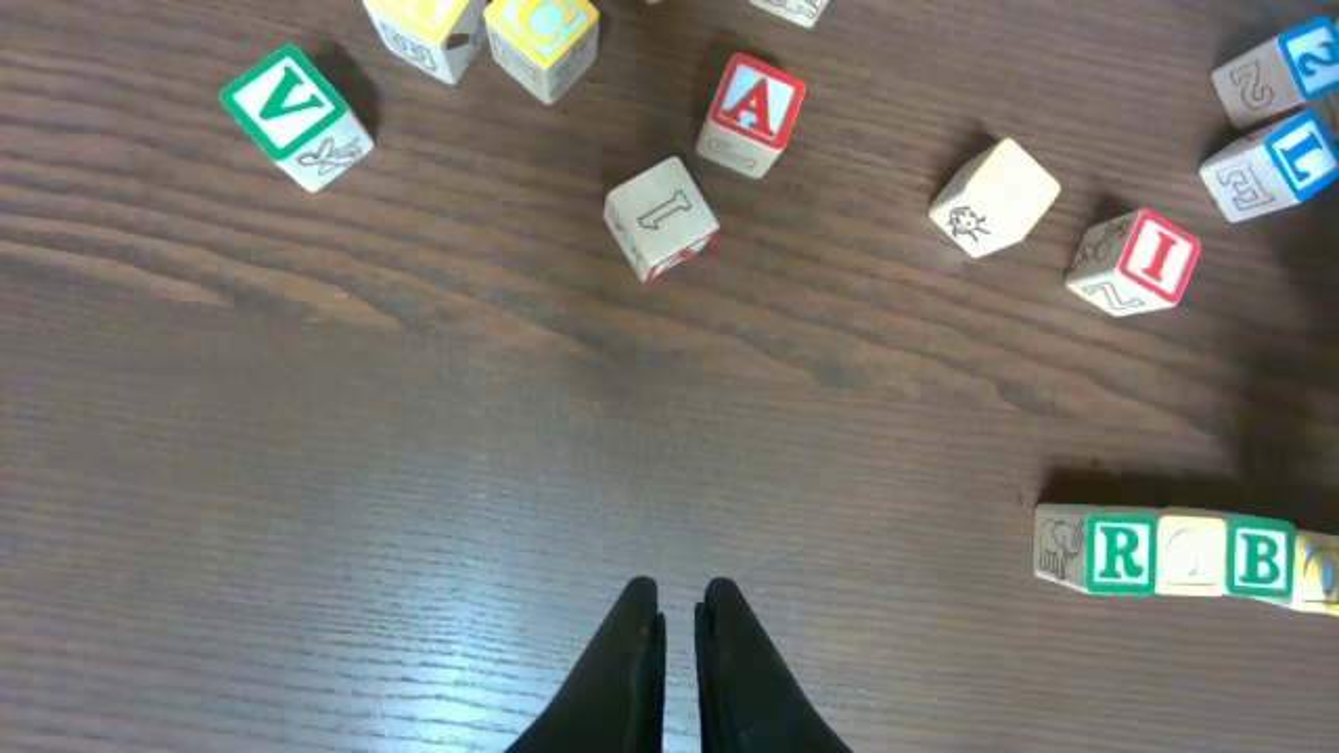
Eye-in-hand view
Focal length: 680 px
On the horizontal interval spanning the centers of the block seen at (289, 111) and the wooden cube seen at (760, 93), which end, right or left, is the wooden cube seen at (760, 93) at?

right

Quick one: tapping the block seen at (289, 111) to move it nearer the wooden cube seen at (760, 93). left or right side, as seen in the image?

left

